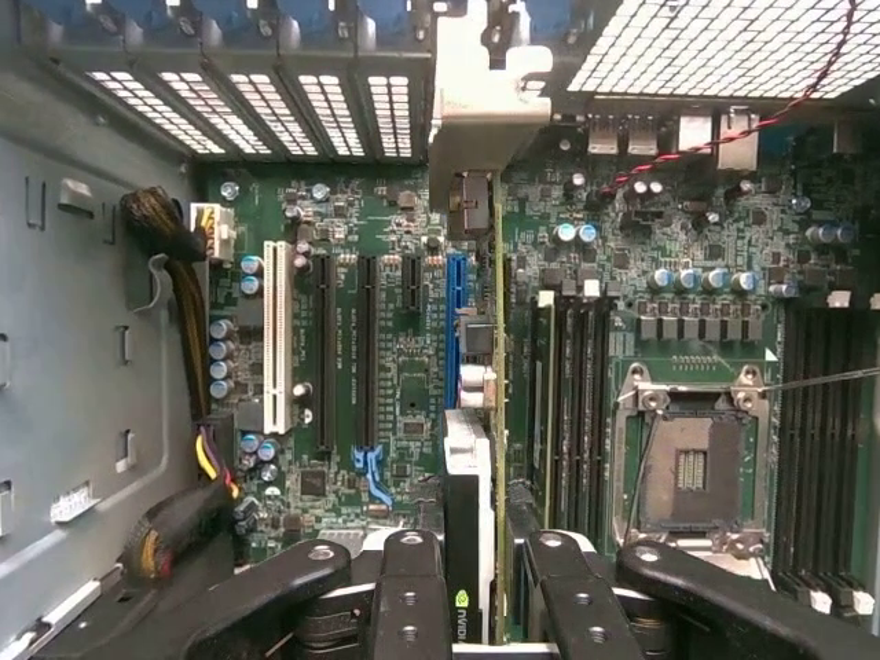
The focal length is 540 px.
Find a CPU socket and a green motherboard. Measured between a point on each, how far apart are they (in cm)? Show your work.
CPU socket: at (689, 468), depth ~ 26.2 cm
Green motherboard: at (385, 371), depth ~ 25.6 cm
Offset in the image plane ~ 15.4 cm
Depth offset = 26.2 - 25.6 = 0.6 cm
Total distance = sqrt(offset in the image plane**2 + depth offset**2) = sqrt(15.4**2 + 0.6**2) = 15.4 cm
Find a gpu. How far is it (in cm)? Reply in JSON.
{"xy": [470, 468], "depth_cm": 12.7}
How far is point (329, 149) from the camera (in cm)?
22.8
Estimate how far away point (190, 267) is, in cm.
22.5
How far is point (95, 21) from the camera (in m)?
0.139
